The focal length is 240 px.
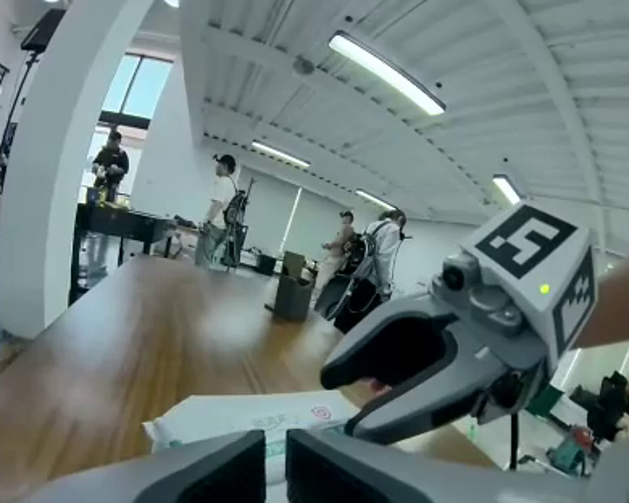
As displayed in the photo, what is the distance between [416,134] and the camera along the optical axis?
316.0 cm

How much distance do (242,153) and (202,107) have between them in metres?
1.624

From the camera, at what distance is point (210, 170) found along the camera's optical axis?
495.9cm

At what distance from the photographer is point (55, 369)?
14.0 cm

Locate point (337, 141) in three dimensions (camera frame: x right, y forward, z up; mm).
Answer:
(423, 4140, 1861)

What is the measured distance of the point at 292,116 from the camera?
3722mm

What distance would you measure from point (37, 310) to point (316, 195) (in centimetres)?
535.4

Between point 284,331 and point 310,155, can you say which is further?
point 310,155

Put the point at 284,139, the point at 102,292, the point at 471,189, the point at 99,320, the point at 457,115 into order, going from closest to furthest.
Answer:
the point at 99,320
the point at 102,292
the point at 457,115
the point at 471,189
the point at 284,139

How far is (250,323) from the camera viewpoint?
482 mm

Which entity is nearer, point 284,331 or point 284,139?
point 284,331

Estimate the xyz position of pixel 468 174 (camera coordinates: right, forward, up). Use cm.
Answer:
(235.9, 361.1, 123.0)

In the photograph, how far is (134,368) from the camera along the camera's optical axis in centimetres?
20.5

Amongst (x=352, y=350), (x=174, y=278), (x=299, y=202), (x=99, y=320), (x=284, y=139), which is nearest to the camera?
(x=352, y=350)

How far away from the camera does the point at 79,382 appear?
14.5 centimetres

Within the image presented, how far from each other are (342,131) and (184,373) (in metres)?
4.096

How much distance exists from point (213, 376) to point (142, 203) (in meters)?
5.700

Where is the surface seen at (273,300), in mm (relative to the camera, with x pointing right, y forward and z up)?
(-123, 720, -148)

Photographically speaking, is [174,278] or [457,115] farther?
[457,115]

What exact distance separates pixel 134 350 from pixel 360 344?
27.2 cm

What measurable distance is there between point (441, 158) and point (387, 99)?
4.055 ft

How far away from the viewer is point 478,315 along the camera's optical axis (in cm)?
14.4

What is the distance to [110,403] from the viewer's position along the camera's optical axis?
0.144 m
